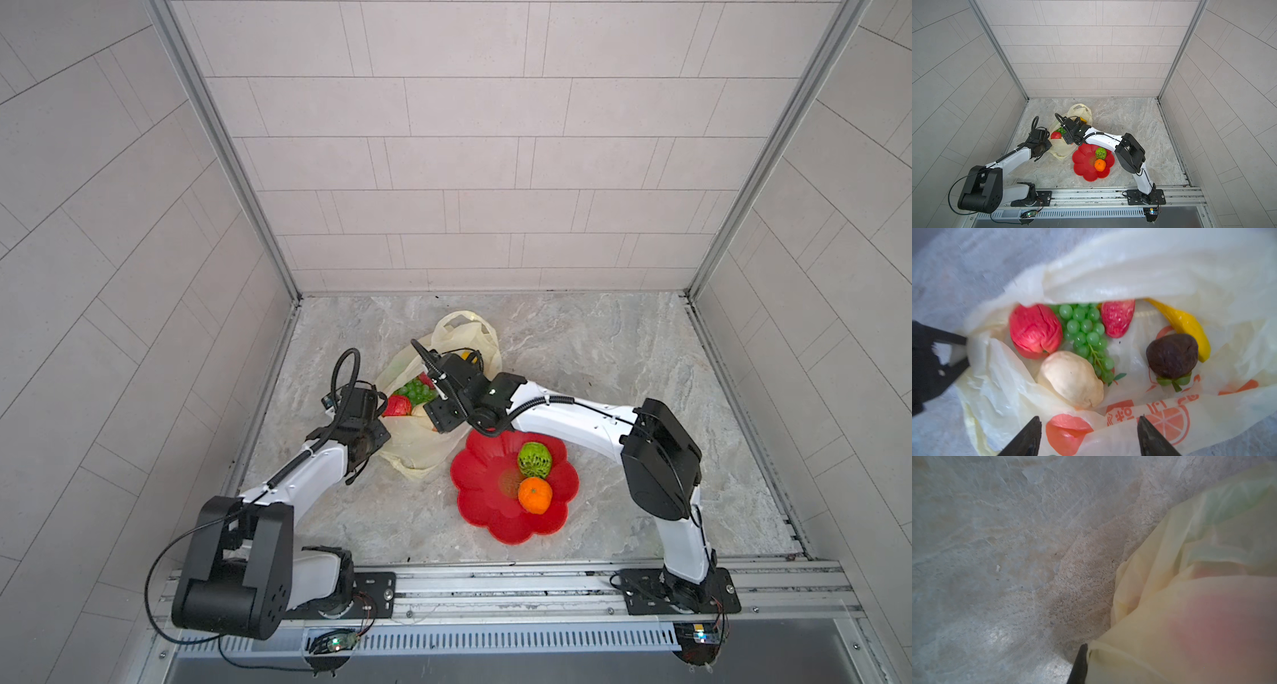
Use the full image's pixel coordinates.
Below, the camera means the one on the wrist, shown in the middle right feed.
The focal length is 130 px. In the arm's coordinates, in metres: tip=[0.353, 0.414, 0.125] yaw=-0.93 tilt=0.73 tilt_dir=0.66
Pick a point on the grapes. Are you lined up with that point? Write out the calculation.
Grapes: at (1085, 330)
Spot straight below the gripper: (1087, 410)
Error right in the image ≈ -0.003 m
Error up in the image ≈ 0.097 m
Image right, in the arm's axes = (cos(yaw), sin(yaw)) = (cos(-0.93), sin(-0.93)) = (0.598, -0.802)
Image up, in the arm's axes = (-sin(yaw), cos(yaw)) = (0.802, 0.598)
Move = error right × image right + error up × image up = -0.003 × (0.598, -0.802) + 0.097 × (0.802, 0.598) = (0.076, 0.060) m
New position = tip + move = (0.353, 0.414) + (0.076, 0.060) = (0.429, 0.474) m
Length of the move = √(0.076² + 0.060²) = 0.097 m
Lined up (within 0.02 m)? 0.097 ≥ 0.02, so no
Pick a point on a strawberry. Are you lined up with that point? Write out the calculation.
Strawberry: at (1117, 319)
Spot straight below the gripper: (1087, 410)
Error right in the image ≈ 0.043 m
Error up in the image ≈ 0.114 m
Image right, in the arm's axes = (cos(yaw), sin(yaw)) = (cos(-0.93), sin(-0.93)) = (0.598, -0.802)
Image up, in the arm's axes = (-sin(yaw), cos(yaw)) = (0.802, 0.598)
Move = error right × image right + error up × image up = 0.043 × (0.598, -0.802) + 0.114 × (0.802, 0.598) = (0.117, 0.034) m
New position = tip + move = (0.353, 0.414) + (0.117, 0.034) = (0.470, 0.448) m
Length of the move = √(0.117² + 0.034²) = 0.122 m
Lined up (within 0.02 m)? 0.122 ≥ 0.02, so no
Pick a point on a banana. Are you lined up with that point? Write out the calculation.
Banana: at (1188, 326)
Spot straight below the gripper: (1087, 410)
Error right in the image ≈ 0.149 m
Error up in the image ≈ 0.103 m
Image right, in the arm's axes = (cos(yaw), sin(yaw)) = (cos(-0.93), sin(-0.93)) = (0.598, -0.802)
Image up, in the arm's axes = (-sin(yaw), cos(yaw)) = (0.802, 0.598)
Move = error right × image right + error up × image up = 0.149 × (0.598, -0.802) + 0.103 × (0.802, 0.598) = (0.172, -0.058) m
New position = tip + move = (0.353, 0.414) + (0.172, -0.058) = (0.525, 0.356) m
Length of the move = √(0.172² + (-0.058)²) = 0.182 m
Lined up (within 0.02 m)? 0.182 ≥ 0.02, so no
